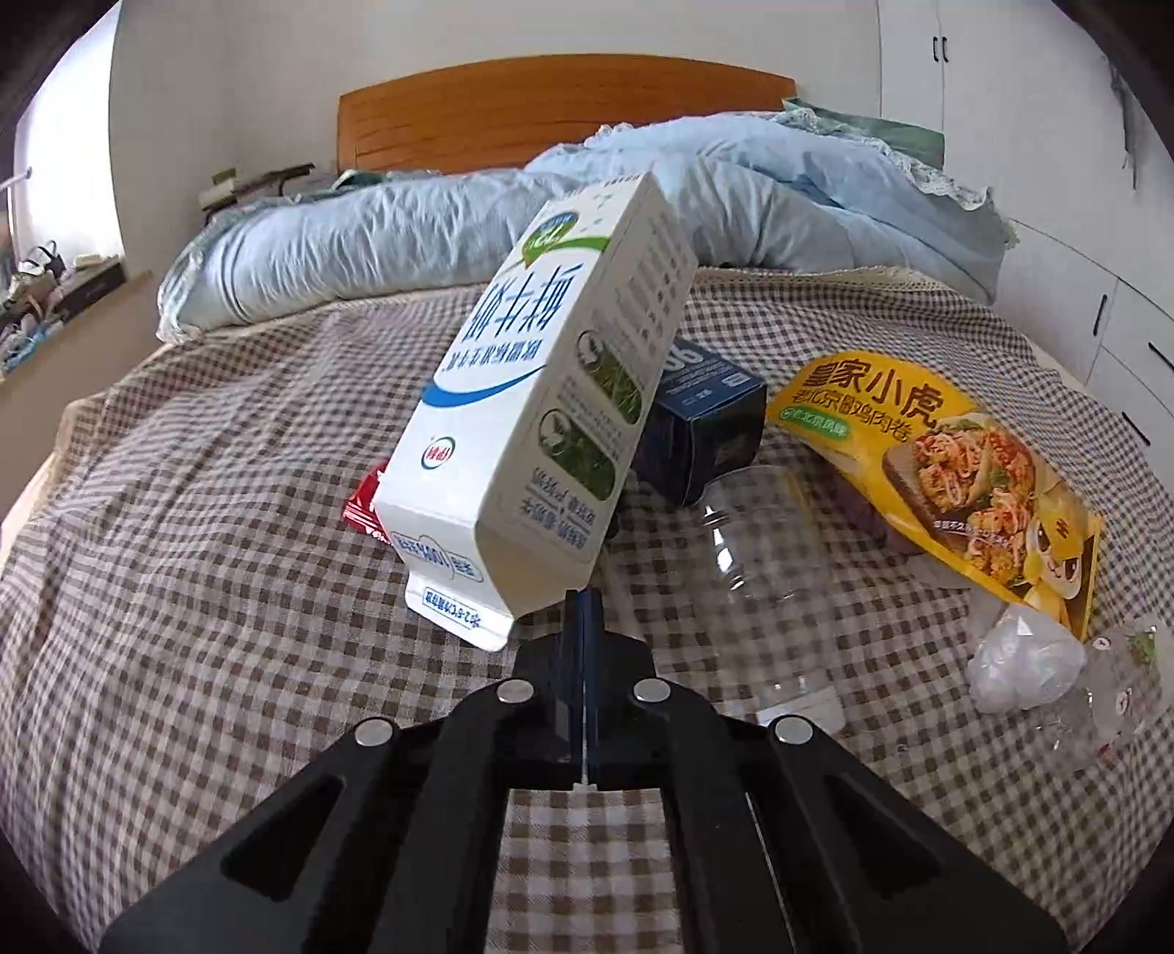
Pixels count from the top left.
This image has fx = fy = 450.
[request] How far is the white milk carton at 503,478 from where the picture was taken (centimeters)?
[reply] Estimated at 13.6 cm.
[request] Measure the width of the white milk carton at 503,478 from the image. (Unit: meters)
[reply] My estimate is 0.088 m.
